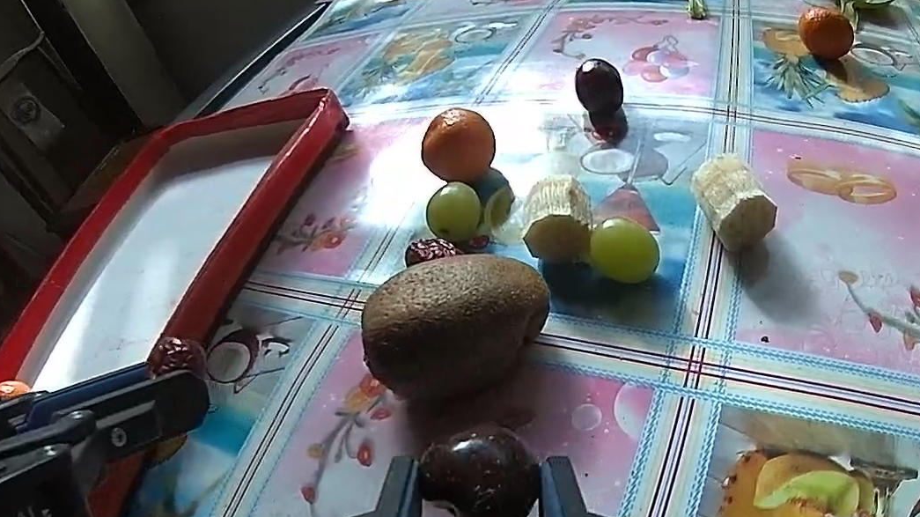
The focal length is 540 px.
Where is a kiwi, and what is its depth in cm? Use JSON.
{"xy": [445, 328], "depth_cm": 16.1}
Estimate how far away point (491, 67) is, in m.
0.32
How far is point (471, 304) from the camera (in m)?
0.16
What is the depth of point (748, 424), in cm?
15.2
